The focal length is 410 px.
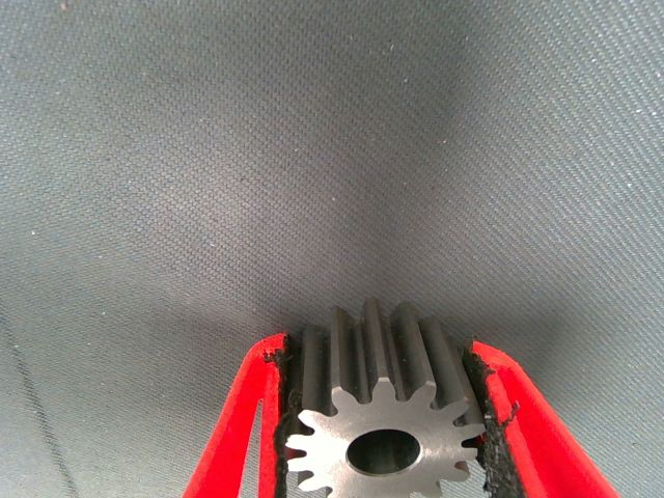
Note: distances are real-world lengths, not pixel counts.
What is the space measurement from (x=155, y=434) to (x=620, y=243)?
13.3cm

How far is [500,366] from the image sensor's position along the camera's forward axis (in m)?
0.079

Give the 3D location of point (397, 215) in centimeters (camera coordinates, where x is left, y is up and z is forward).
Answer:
(-1.2, 0.8, 8.6)

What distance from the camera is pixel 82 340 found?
0.325ft

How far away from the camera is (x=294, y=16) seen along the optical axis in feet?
0.224

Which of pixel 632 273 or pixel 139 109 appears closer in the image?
pixel 139 109

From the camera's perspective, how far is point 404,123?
77mm

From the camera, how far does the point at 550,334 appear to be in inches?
4.12

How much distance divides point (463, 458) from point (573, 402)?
5.8 cm

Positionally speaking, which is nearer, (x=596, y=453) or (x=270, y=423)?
(x=270, y=423)

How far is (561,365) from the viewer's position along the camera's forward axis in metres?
0.110

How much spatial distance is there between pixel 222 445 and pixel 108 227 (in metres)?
0.051

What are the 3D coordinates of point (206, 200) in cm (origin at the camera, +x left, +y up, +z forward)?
(2.7, 1.1, 8.3)

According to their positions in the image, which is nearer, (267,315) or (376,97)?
(376,97)

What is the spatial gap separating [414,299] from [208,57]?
0.066 m

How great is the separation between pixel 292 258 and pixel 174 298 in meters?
0.030

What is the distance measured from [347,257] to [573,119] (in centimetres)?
5.3

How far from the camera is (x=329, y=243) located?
3.48 inches

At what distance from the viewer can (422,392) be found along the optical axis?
7.2 centimetres

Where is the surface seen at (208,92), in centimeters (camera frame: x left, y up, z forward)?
(2.4, 2.9, 7.3)

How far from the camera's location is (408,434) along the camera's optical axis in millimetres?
83

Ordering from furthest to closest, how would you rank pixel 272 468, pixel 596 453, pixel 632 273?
pixel 596 453
pixel 632 273
pixel 272 468

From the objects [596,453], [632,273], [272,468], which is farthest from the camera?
[596,453]
